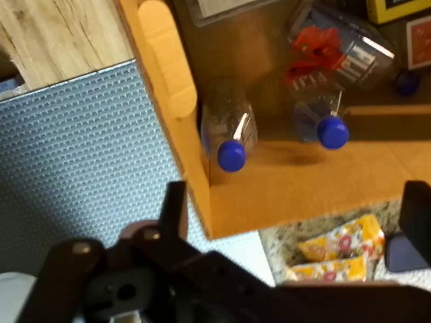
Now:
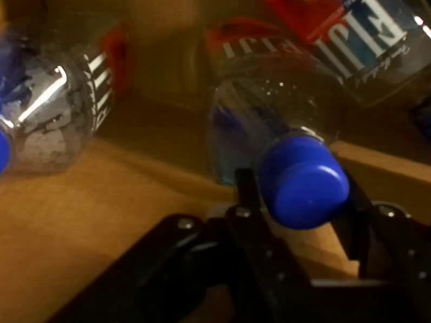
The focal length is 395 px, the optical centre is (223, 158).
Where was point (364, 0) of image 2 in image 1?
[353, 48]
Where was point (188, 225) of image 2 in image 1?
on the gripper
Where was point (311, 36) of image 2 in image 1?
[334, 67]
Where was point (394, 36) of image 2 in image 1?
[370, 60]
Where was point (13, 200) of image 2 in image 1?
[242, 169]
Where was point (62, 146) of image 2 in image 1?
[253, 144]
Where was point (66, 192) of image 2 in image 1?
[258, 161]
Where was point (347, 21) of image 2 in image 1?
[348, 58]
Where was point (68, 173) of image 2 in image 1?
[252, 155]
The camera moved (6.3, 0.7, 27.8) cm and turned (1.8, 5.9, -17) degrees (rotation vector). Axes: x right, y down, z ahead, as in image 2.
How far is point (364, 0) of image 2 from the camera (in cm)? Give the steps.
Match in image 1: (353, 48)
Lens distortion: small
With the camera's turn undone = (353, 48) rotated by (-1.8, -5.9, 17) degrees = (332, 99)
Shift in y = 99 - 0 = 99 px
Pixels from centre = 99 - 158 = -59 px
Depth = (focal length · move down - pixels from centre · move ahead) / shift = (395 · 0.7 - (-59) · 27.8) / 99 = (276.5 - (-1640.2)) / 99 = 1916.7 / 99 = 19.4 cm
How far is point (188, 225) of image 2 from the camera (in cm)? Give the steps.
Match in image 1: it moves with the camera, so can't triangulate
Depth by eye ≈ 11.7 cm
